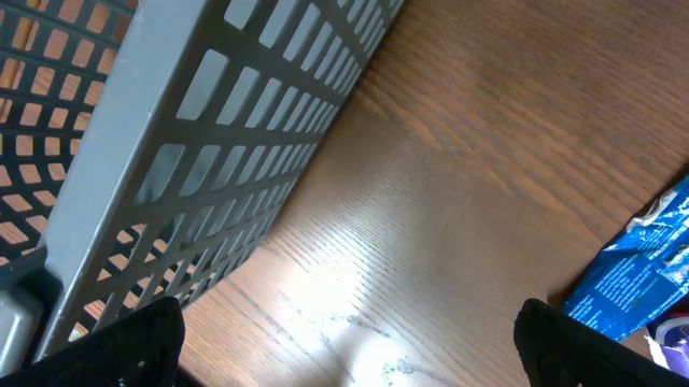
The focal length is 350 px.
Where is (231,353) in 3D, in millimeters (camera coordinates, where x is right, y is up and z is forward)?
(-134, -186, 406)

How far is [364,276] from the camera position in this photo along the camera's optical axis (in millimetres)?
357

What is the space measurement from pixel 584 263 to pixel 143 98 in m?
0.35

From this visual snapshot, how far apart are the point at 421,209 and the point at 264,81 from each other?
221 mm

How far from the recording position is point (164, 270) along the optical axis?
0.18 meters

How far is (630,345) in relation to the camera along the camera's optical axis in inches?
11.77

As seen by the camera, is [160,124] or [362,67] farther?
[362,67]

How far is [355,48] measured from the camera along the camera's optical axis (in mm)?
256

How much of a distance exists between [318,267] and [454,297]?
14.0cm

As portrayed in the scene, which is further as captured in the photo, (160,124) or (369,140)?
(369,140)

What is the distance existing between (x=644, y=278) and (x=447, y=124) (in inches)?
7.86

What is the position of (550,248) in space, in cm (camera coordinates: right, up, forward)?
(18.1, -4.9, 30.9)

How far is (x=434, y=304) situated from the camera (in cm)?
34.1

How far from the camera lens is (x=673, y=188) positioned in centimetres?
27.2

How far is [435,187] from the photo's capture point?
1.084 ft

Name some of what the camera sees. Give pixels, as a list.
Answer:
- basket [162,161]

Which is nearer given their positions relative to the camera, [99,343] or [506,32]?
[99,343]

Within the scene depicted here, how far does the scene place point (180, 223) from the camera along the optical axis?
0.16 m
